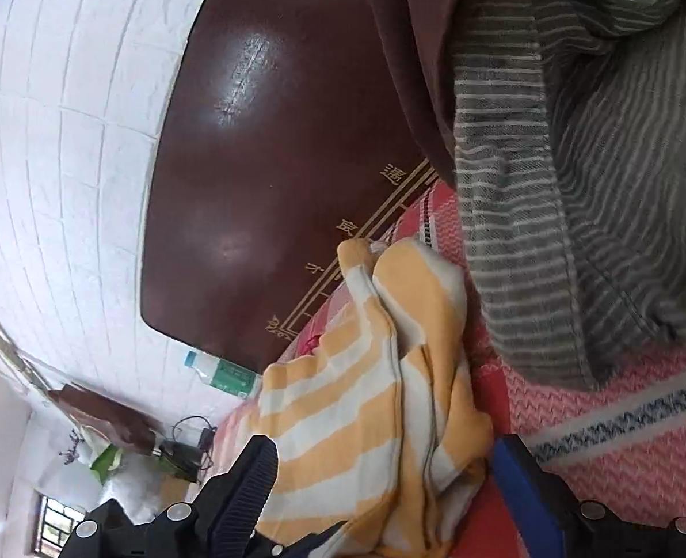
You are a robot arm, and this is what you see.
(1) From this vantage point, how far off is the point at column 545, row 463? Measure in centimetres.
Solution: 9.2
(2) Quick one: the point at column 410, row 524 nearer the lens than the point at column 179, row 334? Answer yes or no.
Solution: Yes
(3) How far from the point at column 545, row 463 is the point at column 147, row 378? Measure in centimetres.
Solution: 91.7
